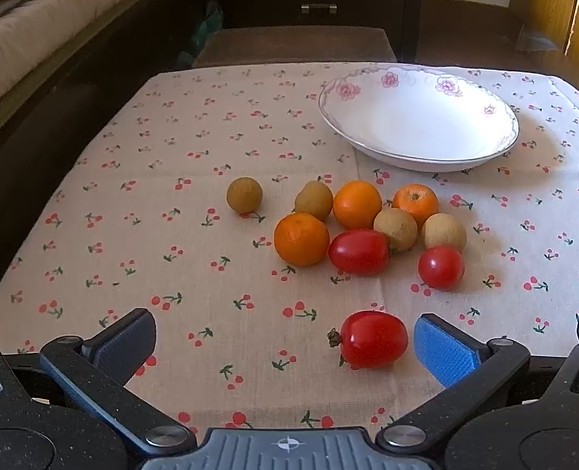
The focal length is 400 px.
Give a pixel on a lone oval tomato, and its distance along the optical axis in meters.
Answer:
(373, 339), 0.196 meters

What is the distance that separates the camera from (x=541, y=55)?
1.045 meters

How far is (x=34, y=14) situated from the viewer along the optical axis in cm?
30.4

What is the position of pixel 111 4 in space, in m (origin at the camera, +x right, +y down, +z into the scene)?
(-0.246, -0.317, 0.453)

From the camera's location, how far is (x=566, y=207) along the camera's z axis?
28.6cm

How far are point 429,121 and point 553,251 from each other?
180mm

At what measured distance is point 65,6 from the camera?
348 millimetres

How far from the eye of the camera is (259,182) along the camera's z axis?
321 millimetres

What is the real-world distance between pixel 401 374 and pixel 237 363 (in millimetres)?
89

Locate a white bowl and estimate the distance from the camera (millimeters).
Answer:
(500, 112), 343 millimeters

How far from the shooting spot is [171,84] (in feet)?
1.563

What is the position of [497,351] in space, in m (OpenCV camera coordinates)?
(0.054, 0.031, 0.093)

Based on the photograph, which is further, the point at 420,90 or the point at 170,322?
the point at 420,90

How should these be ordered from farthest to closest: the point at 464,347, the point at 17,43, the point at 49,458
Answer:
the point at 17,43 → the point at 464,347 → the point at 49,458

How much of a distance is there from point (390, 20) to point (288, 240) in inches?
37.70

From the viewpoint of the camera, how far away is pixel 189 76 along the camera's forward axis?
489mm

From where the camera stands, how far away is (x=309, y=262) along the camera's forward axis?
254 millimetres

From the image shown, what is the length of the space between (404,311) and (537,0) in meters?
1.344

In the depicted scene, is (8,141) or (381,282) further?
(8,141)
